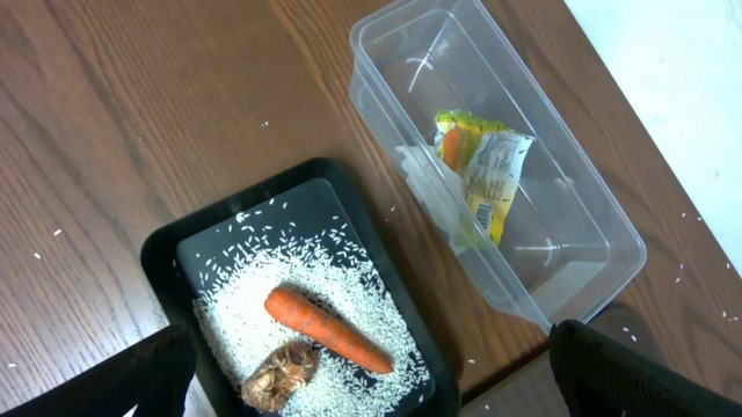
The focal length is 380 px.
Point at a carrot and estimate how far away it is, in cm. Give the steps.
Location: (290, 307)
Endpoints: (267, 296), (390, 362)
Size in pixels = sqrt((390 - 267)**2 + (362 - 296)**2) = 140 px
Physical size ~ 13.2 cm
Depth = focal length * physical size / size in pixels = 380 * 13.2 / 140 = 35.8 cm
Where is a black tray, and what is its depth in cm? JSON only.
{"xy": [176, 284], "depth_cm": 33.7}
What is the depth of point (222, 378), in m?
0.335
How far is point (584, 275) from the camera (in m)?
0.372
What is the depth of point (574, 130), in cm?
46.7
